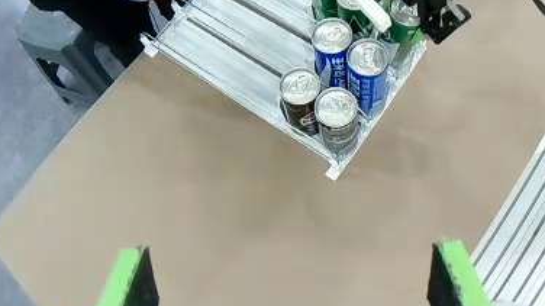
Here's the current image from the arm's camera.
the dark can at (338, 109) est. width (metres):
0.047
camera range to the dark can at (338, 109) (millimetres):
621
